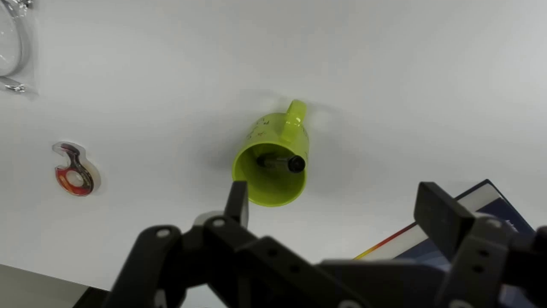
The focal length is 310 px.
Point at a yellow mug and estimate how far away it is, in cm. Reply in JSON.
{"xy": [276, 138], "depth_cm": 34.2}
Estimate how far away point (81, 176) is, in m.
0.497
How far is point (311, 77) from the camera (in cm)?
39.3
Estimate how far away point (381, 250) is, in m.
0.499
